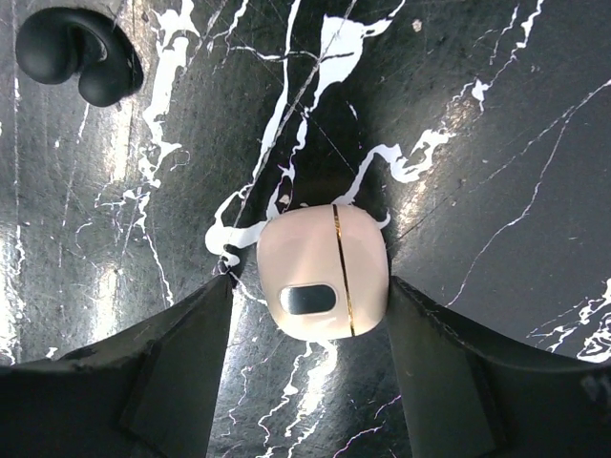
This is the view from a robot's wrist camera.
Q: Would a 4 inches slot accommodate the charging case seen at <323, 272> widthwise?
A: yes
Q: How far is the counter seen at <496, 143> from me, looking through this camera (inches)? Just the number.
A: 4.9
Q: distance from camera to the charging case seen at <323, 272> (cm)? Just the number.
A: 12.1
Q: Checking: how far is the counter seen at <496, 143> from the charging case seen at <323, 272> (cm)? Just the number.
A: 7.2
